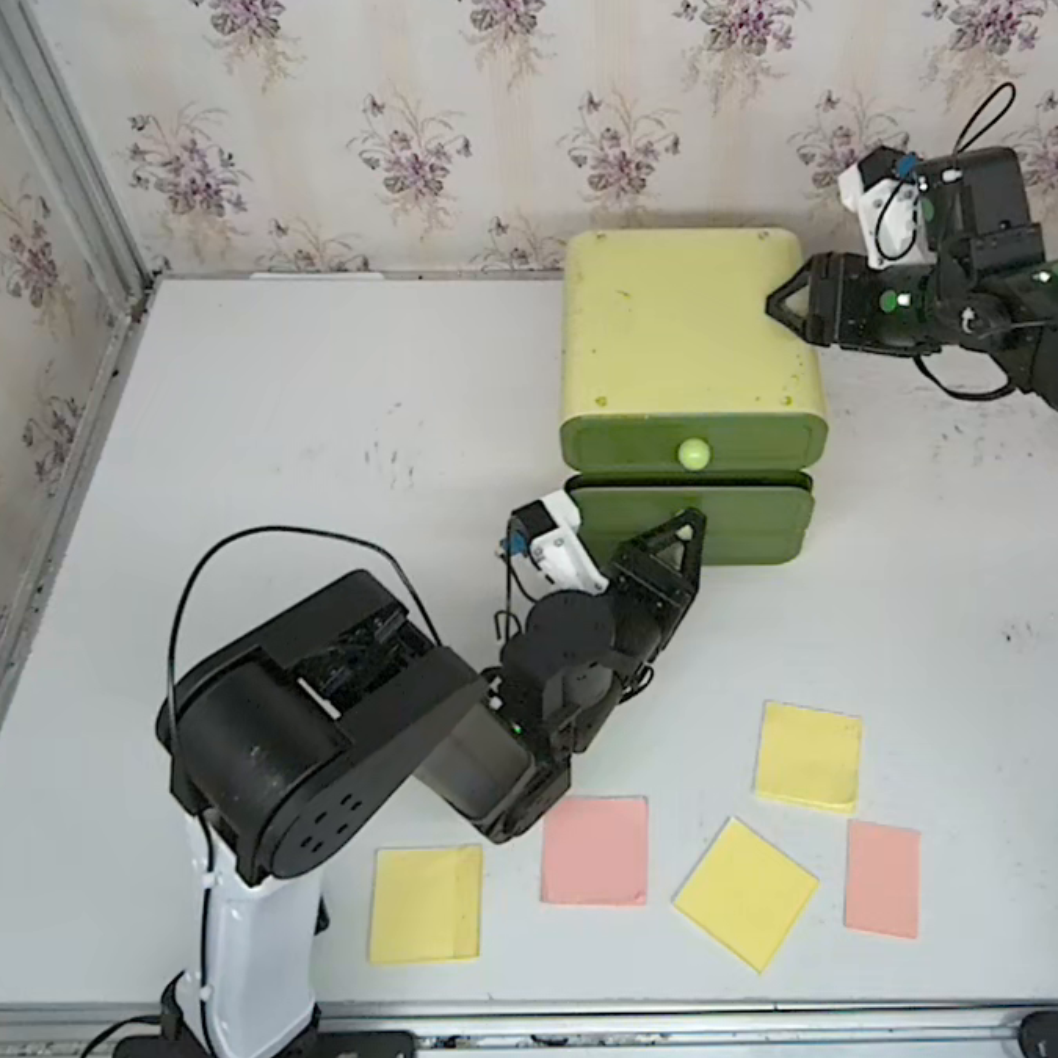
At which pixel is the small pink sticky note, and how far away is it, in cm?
(883, 873), 85.1 cm
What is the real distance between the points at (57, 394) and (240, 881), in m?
0.762
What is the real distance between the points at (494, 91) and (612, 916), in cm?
72.9
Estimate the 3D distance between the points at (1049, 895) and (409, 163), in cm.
86.8
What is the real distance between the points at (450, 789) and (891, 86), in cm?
78.0
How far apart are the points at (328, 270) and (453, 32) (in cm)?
33.1
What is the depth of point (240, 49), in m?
1.062
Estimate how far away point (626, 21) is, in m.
1.051
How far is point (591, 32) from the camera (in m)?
1.061
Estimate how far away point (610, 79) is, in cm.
110.1
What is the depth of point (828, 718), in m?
0.918
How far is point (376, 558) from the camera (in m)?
0.579
